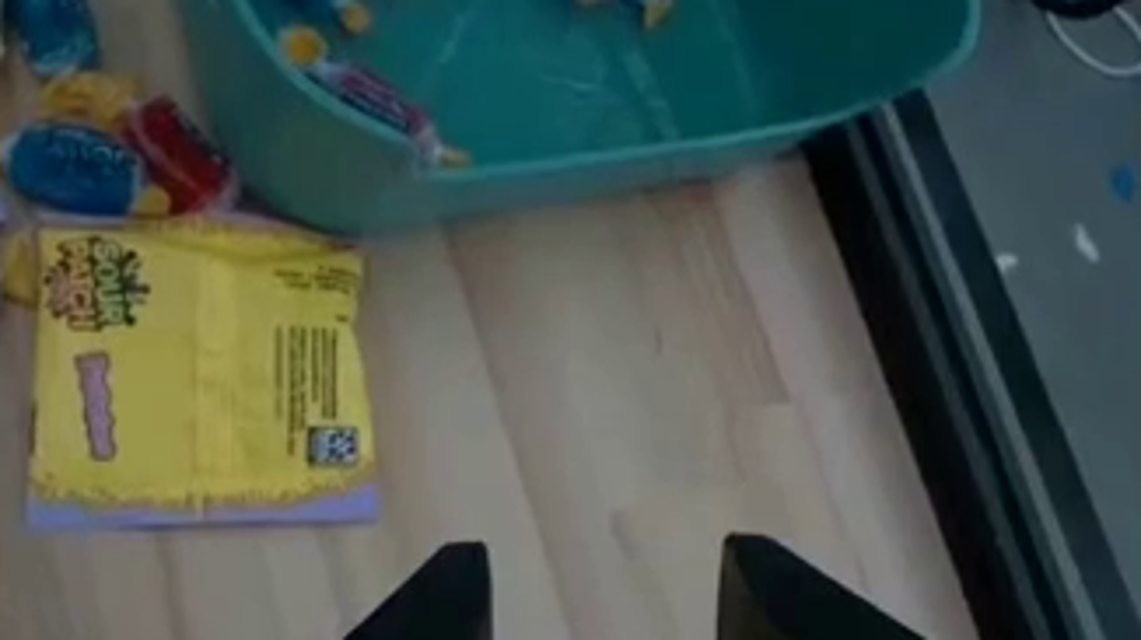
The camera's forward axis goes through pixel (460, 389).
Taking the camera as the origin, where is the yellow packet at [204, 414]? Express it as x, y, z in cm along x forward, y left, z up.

26.6, 6.2, -0.5

